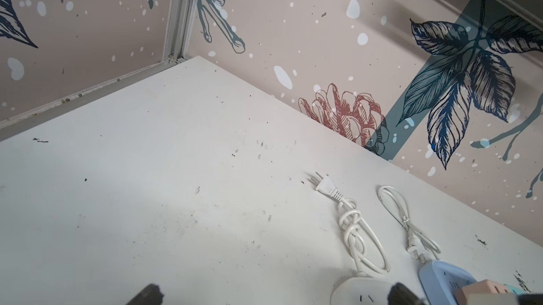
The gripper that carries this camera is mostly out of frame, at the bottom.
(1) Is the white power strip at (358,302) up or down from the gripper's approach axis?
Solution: down
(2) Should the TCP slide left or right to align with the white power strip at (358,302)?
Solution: right
